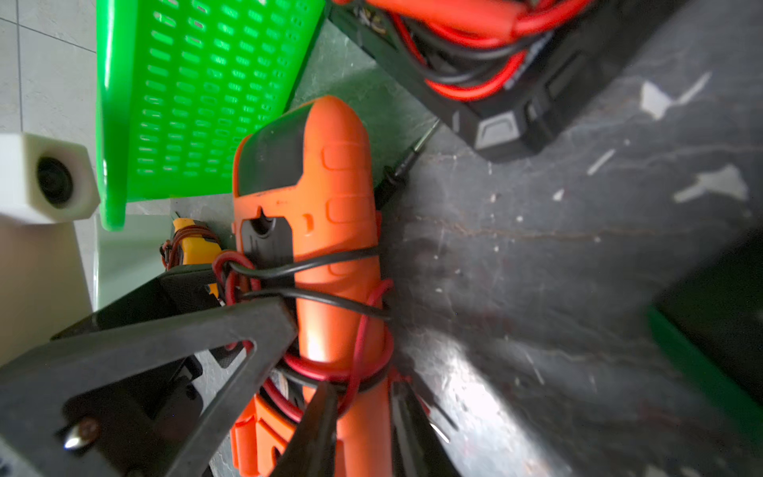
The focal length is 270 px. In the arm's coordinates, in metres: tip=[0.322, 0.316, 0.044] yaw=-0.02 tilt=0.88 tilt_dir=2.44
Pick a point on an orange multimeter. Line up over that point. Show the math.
Orange multimeter: pixel (303, 184)
Spot straight below the gripper: (369, 391)
Error right in the picture ≈ -0.012 m
Error up in the picture ≈ 0.068 m
Picture right, in the arm's axes = (cos(yaw), sin(yaw)) = (cos(-0.02), sin(-0.02)) = (1.000, -0.020)
Picture up, in the arm's axes = (-sin(yaw), cos(yaw)) = (0.020, 1.000)
Move = error right · picture right + error up · picture up = -0.012 · (1.000, -0.020) + 0.068 · (0.020, 1.000) = (-0.011, 0.068) m
New position = tip + move = (0.322, 0.316) + (-0.011, 0.068) = (0.311, 0.384) m
Distance to move = √((-0.011)² + 0.068²) = 0.069 m
Lined up to begin with (within 0.02 m)? 0.069 ≥ 0.02, so no
